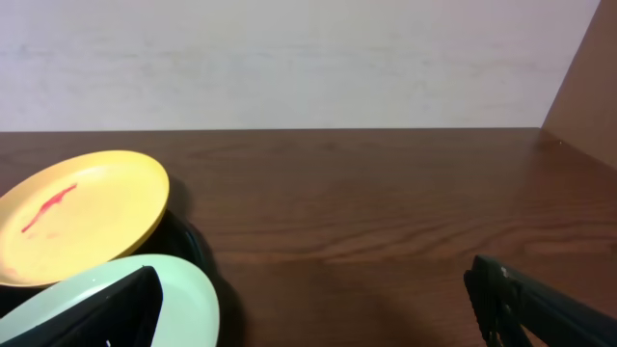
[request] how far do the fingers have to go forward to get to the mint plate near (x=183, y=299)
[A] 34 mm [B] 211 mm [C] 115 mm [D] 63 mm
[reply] [C]
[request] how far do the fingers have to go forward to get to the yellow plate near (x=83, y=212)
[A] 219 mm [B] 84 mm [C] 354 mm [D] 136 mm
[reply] [A]
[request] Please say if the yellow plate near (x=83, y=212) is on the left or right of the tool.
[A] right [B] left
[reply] [B]
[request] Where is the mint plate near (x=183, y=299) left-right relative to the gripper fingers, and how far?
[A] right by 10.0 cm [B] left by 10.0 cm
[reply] [B]
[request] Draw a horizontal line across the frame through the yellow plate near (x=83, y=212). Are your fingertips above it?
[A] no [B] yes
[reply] [A]
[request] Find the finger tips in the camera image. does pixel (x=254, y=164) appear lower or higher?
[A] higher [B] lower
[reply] [A]
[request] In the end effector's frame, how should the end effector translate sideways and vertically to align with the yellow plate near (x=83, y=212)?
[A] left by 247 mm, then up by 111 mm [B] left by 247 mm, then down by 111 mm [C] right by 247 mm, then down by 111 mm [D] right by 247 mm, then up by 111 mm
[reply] [B]
